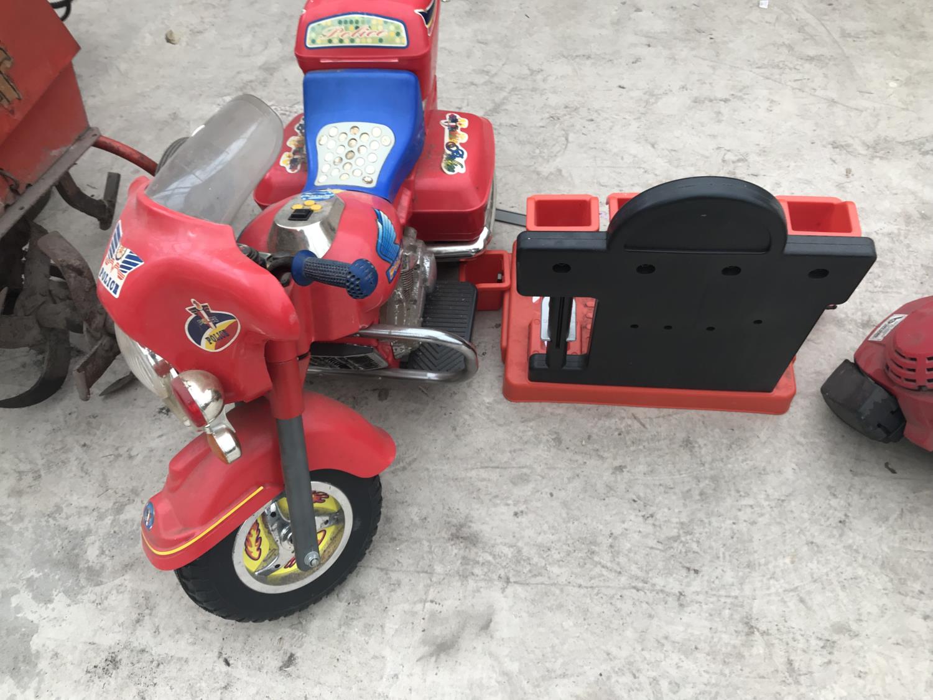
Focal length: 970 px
So how far away from us is the red plastic workbench base in this picture, in cm? Leave out the unit. -> 126.5
Which of these two is further from the camera: the blue handlebar grip, the chrome exhaust pipe located at (412, 339)? -> chrome exhaust pipe
Can you see whether the black rubber tire located at (267, 606) or the spot at pixel (0, 435) is farther from the camera? -> spot at pixel (0, 435)
Camera-to-red front fender range, in cm? Leave out the unit. -> 98.4
Estimate the camera's range to the spot at pixel (402, 137). In cm, please. Leave out the unit. -> 119.0
Would you say the spot at pixel (385, 101) lies more than 49 cm from where the camera is? (Y/N) -> Y
From the camera, how far is the spot at pixel (204, 154), in cm? Leave out the unit. -> 90.5
